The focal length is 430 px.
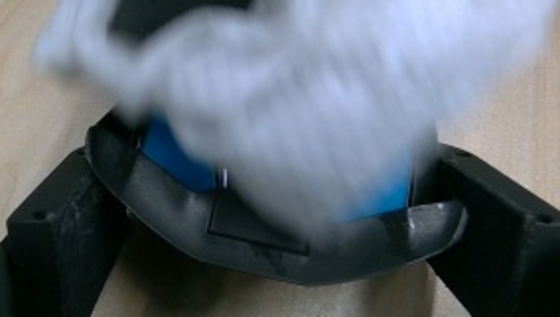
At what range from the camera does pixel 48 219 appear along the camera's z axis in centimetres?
5.9

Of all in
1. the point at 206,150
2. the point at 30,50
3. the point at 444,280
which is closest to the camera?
the point at 206,150

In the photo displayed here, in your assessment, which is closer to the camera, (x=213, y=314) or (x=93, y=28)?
(x=93, y=28)

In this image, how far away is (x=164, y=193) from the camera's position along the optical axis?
0.069 meters

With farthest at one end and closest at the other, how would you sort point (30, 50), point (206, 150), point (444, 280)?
point (30, 50)
point (444, 280)
point (206, 150)

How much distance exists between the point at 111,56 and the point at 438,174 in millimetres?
62

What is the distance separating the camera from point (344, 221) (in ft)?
0.223

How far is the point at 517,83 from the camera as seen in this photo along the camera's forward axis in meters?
0.133

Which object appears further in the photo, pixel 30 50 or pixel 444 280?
pixel 30 50

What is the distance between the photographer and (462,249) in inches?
3.16

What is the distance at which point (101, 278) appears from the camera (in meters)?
0.075

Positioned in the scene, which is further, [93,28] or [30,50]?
[30,50]

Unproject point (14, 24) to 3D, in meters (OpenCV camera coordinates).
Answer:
(-0.083, -0.042, 0.122)

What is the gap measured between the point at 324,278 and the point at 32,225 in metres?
0.044

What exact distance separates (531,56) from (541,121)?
0.91 inches

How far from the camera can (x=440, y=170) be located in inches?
3.33

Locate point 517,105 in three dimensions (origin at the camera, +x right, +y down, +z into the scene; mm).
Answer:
(67, -15, 130)

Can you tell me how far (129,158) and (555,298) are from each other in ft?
0.229

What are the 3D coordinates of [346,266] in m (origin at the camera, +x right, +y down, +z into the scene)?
(0.010, 0.017, 0.068)

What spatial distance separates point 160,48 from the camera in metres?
0.064

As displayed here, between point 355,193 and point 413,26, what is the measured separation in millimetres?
25

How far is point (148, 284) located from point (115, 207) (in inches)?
1.02

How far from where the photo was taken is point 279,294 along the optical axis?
3.95 inches
